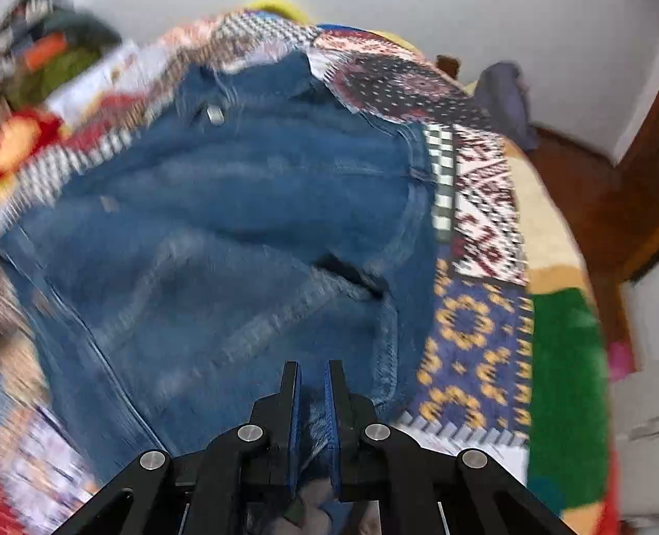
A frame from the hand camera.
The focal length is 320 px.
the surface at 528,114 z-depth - 118cm
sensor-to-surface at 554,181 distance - 125cm
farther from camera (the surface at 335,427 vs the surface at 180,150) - The surface at 180,150
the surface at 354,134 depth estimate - 33cm
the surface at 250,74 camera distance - 35cm
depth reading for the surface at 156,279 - 17cm
